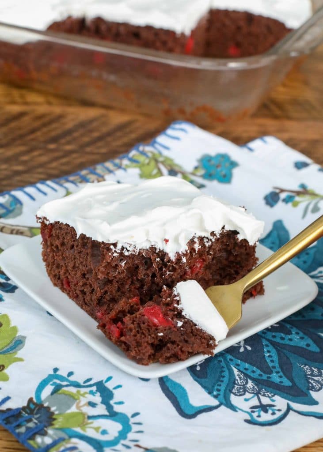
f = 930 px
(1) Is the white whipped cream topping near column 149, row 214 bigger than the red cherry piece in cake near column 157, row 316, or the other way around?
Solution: the white whipped cream topping
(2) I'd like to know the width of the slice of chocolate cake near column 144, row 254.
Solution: 0.076 m
